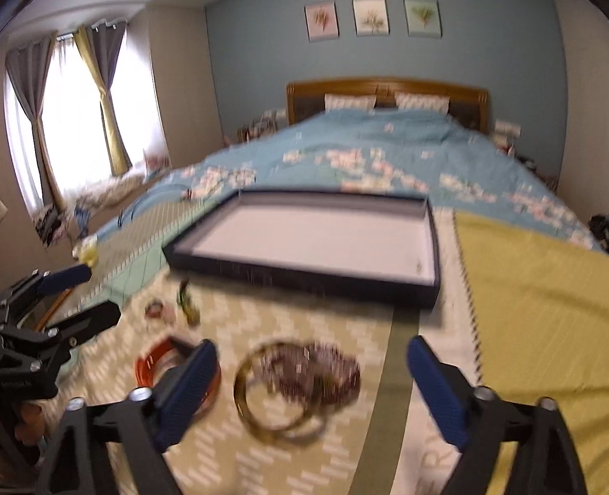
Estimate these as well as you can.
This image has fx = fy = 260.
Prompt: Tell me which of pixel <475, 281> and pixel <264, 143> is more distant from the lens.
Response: Measured from the camera, the farther of pixel <475, 281> and pixel <264, 143> is pixel <264, 143>.

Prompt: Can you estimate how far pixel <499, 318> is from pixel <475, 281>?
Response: The actual distance between pixel <475, 281> and pixel <499, 318> is close to 0.05 m.

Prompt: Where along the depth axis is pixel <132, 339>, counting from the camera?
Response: The depth of pixel <132, 339> is 0.20 m.

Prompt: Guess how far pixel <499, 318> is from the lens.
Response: Relative to the camera, pixel <499, 318> sits at a depth of 0.17 m.

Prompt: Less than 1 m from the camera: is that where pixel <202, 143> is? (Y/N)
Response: N

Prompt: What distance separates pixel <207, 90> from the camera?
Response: The distance between the lens and pixel <207, 90> is 2.40 m.

